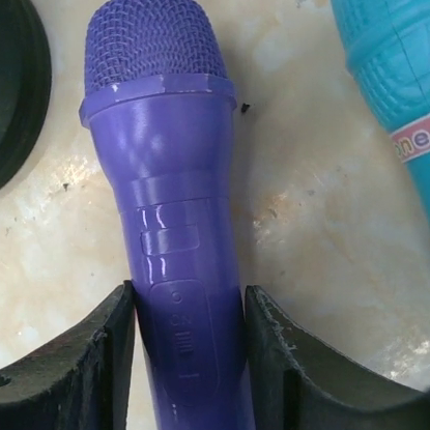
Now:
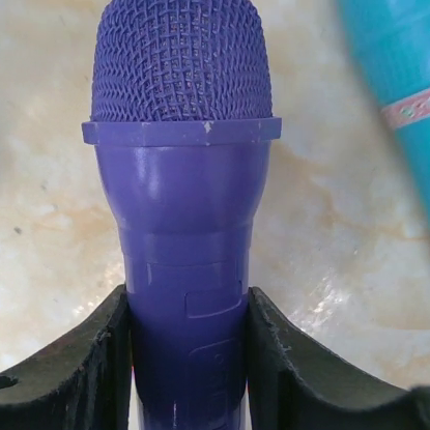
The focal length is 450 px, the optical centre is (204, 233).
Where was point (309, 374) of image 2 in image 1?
on the gripper
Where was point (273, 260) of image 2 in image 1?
[365, 271]
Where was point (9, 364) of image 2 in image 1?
[30, 337]
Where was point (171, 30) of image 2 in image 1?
moved
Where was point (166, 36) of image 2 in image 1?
moved
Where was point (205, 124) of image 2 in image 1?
moved
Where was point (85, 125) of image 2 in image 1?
moved
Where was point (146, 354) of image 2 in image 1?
moved
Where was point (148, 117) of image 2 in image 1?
moved
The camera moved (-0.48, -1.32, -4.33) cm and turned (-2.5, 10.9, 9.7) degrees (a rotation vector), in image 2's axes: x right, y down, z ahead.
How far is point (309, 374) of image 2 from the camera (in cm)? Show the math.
Same point in image 1: it moves with the camera, so can't triangulate
Depth by eye ≈ 7.8 cm
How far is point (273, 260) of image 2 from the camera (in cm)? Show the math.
Same point in image 1: (365, 271)
Lens distortion: small
With the camera's turn undone = (365, 271) rotated by (2.5, -10.9, -9.7) degrees = (276, 231)
Parallax in y = 231 − 260 = -29 px
Pixels from centre = 231 − 233 = -2 px
Depth = (focal length × move down − pixels from centre × move ahead) ÷ parallax = (450 × (-1.32) − (-2) × (-4.33)) ÷ (-29) = (-594 − 8.66) ÷ (-29) = -602.66 ÷ (-29) = 20.8 cm
